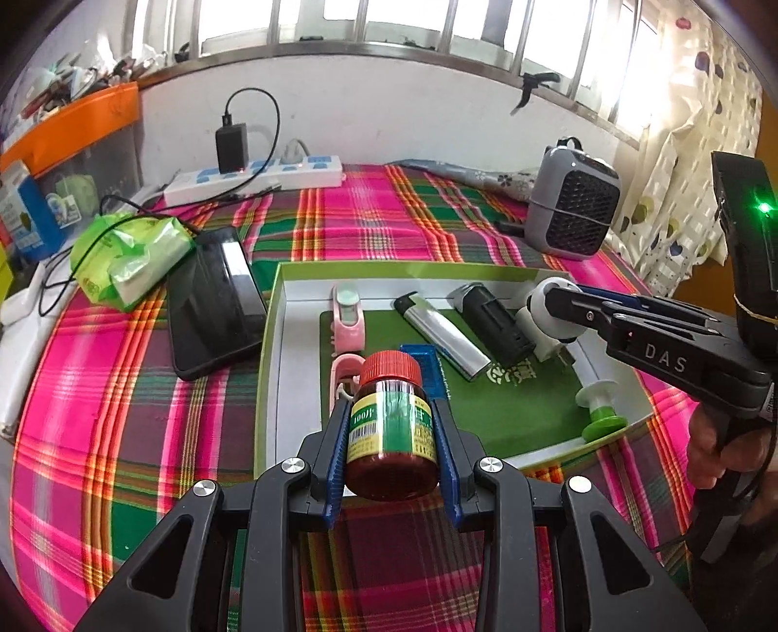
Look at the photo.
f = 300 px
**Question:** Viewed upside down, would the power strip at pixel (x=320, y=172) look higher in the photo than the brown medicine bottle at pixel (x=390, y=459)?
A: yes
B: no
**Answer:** B

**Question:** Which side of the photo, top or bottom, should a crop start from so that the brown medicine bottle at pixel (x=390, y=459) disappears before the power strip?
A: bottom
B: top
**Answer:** A

